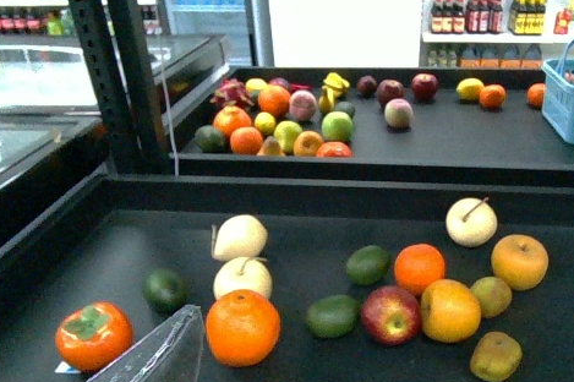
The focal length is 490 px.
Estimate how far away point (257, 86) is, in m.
1.48
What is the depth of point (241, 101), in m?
1.43
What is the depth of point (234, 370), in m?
0.63
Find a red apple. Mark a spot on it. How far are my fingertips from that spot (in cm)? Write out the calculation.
Where the fingertips would meet: pixel (395, 326), depth ≈ 10.0 cm
Red apple: pixel (391, 321), depth ≈ 63.0 cm
Forward = object depth - fingertip depth = 63.0 - 10.0 = 53.0 cm
Right of the fingertips ≈ 3.5 cm
Down from the fingertips ≈ 11.2 cm
Total distance = sqrt(forward^2 + right^2 + down^2) = sqrt(53.0^2 + 3.5^2 + 11.2^2) = 54.3 cm
